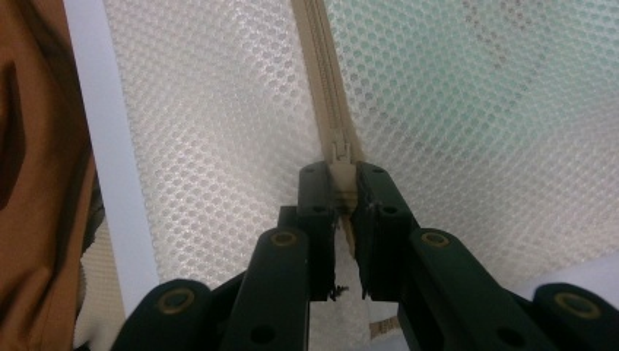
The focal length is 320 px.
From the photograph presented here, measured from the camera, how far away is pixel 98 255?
0.636ft

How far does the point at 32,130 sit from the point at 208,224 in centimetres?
14.1

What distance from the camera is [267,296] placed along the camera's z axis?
2.19 inches

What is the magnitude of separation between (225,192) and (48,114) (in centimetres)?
13.9

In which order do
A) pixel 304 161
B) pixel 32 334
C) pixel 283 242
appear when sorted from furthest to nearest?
pixel 32 334
pixel 304 161
pixel 283 242

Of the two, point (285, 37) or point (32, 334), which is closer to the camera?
point (285, 37)

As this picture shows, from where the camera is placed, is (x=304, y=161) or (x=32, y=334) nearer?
(x=304, y=161)

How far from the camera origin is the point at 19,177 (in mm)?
182

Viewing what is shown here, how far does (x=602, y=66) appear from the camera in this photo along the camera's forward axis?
13.0 cm

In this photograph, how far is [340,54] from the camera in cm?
12.8

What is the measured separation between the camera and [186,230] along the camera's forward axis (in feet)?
0.426

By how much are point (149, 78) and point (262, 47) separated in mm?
50

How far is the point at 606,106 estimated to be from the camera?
0.131m

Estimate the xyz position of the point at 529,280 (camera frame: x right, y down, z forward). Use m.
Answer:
(0.092, 0.044, 0.132)

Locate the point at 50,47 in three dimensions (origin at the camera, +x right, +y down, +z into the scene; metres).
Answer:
(-0.172, -0.085, 0.209)

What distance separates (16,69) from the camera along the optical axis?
19.1 centimetres

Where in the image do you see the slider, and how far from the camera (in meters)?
[339,151], 0.108 meters

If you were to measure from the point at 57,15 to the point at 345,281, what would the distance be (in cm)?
24.7
